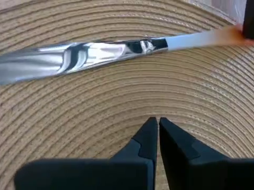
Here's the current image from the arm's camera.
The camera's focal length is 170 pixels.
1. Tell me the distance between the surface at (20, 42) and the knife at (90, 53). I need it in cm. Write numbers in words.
four centimetres
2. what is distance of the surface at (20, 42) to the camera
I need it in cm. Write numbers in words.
twelve centimetres
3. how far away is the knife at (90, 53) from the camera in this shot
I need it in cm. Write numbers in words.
twelve centimetres
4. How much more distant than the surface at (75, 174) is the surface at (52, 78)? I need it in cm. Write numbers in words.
eight centimetres
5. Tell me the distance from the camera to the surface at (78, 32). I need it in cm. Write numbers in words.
thirteen centimetres
